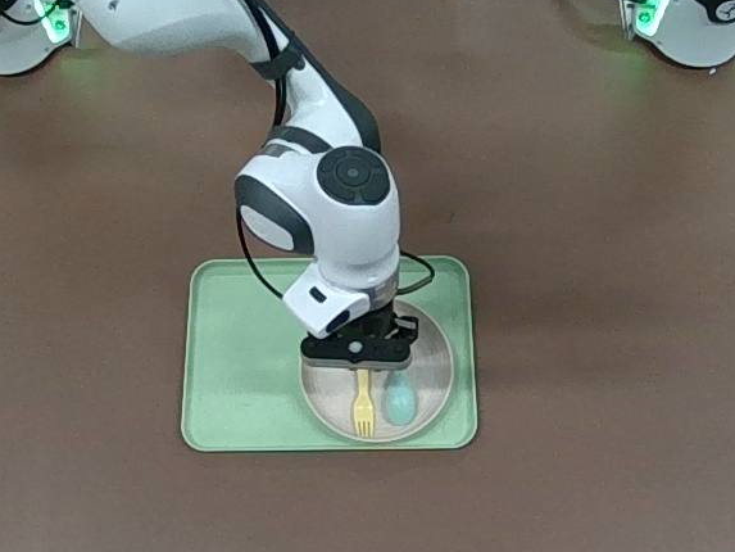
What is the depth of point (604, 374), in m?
1.12
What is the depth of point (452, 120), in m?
1.26
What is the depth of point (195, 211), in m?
1.22
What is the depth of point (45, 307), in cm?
116.7
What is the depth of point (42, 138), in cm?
126.9
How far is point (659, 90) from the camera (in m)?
1.27
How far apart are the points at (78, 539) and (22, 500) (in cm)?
9.3
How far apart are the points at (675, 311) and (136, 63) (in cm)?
87.8
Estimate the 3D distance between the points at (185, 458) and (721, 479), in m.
0.68
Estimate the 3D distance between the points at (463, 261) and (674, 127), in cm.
39.1
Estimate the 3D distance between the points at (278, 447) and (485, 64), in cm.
66.5
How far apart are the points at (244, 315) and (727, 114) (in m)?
0.77
